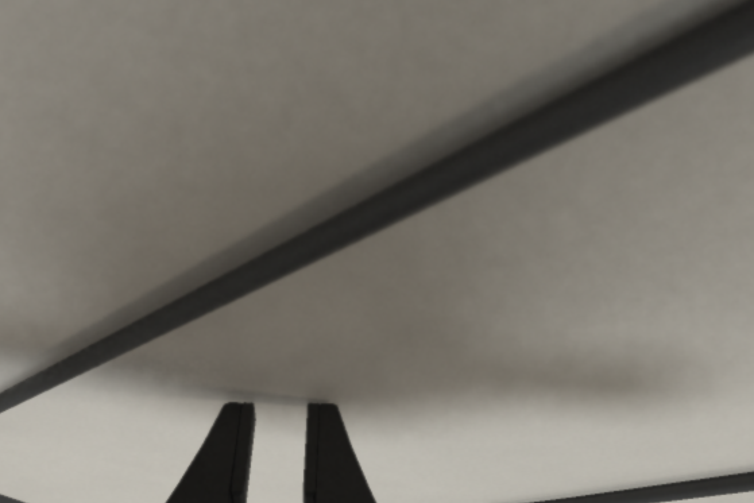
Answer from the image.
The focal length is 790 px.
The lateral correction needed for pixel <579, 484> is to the right.
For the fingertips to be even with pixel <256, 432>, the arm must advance 1 centimeter.
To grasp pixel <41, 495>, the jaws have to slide left.
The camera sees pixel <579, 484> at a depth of 15 centimeters.
